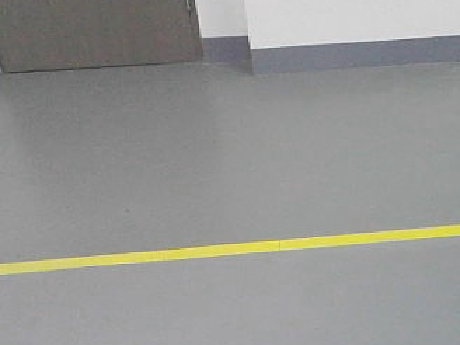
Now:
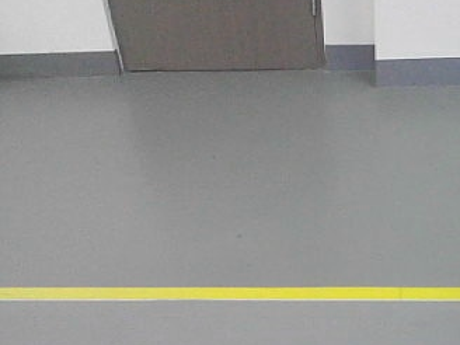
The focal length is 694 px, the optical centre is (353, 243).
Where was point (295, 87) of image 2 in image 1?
[175, 79]
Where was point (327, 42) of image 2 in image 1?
[203, 36]
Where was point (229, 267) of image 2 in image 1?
[121, 237]
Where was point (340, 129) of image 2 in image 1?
[220, 114]
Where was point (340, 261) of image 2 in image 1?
[224, 224]
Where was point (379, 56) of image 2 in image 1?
[253, 46]
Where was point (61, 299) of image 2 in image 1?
out of view
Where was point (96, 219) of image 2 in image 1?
out of view
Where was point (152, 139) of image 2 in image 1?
[36, 134]
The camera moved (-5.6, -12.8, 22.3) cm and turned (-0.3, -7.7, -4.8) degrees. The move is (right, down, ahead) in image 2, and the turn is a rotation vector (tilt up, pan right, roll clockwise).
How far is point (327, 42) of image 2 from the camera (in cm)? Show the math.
In image 1: (203, 36)
Lens distortion: small
Corrected for the turn = (203, 36) rotated by (0.3, 7.7, 4.8) degrees = (316, 28)
Shift in y = 28 - 42 = -14 px
Pixels from centre = 28 - 243 = -215 px
Depth = (focal length · move down - pixels from centre · move ahead) / shift = (694 · (-12.8) - (-215) · 22.3) / (-14) = (-8883.2 - (-4794.5)) / (-14) = -4088.7 / (-14) = 292.1 cm
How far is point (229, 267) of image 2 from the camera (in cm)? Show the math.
In image 1: (121, 237)
Lens distortion: small
Corrected for the turn = (121, 237) rotated by (0.3, 7.7, 4.8) degrees = (222, 219)
Shift in y = 219 - 267 = -48 px
Pixels from centre = 219 - 243 = -24 px
Depth = (focal length · move down - pixels from centre · move ahead) / shift = (694 · (-12.8) - (-24) · 22.3) / (-48) = (-8883.2 - (-535.2)) / (-48) = -8348 / (-48) = 173.9 cm
